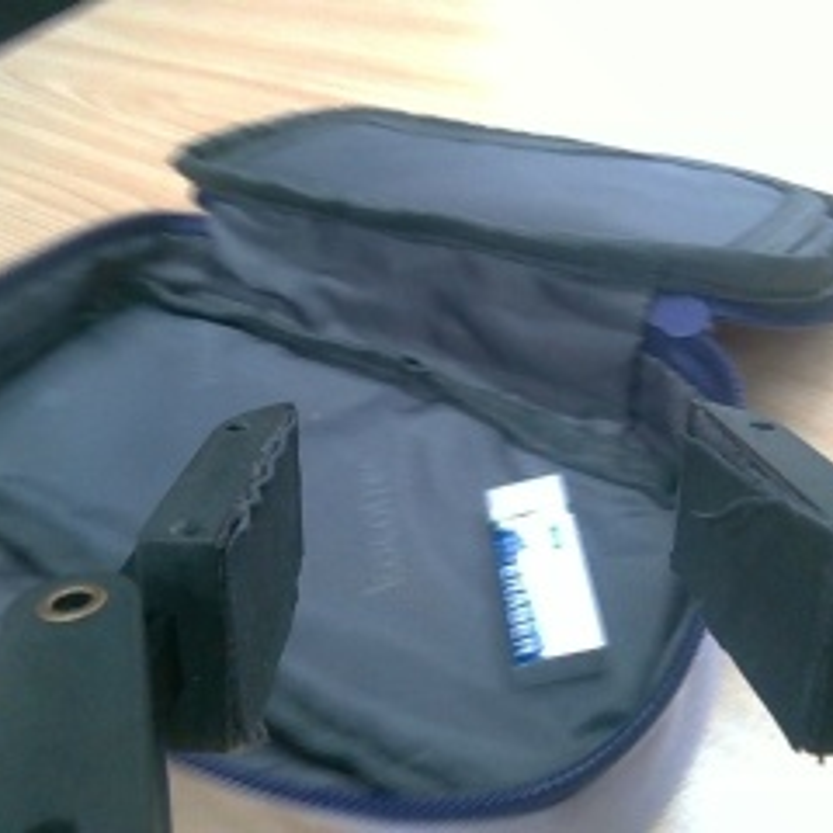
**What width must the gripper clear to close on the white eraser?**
0.7 in

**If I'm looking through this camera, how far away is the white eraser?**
6.1 in

